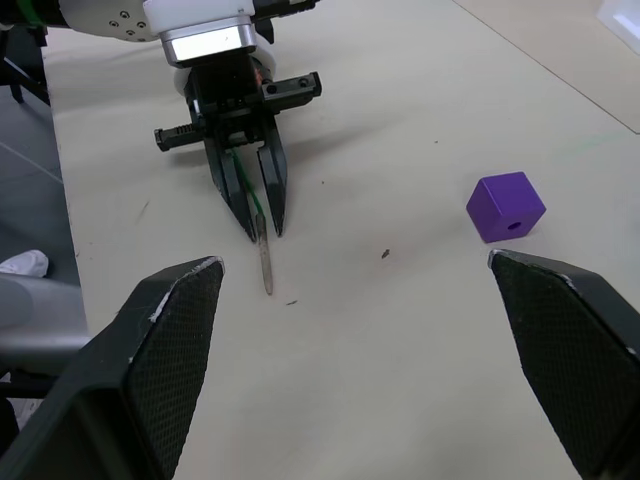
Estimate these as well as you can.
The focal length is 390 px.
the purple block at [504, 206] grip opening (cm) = 3.9
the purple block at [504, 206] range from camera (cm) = 21.5
